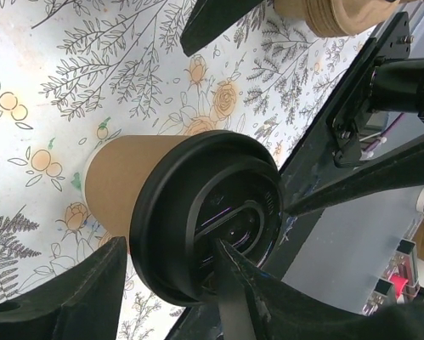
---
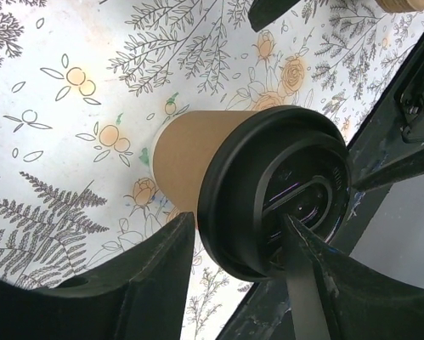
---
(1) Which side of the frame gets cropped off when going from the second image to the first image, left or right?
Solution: left
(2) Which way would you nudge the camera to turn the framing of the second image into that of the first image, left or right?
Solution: right
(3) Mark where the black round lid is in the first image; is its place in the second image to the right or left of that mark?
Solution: right
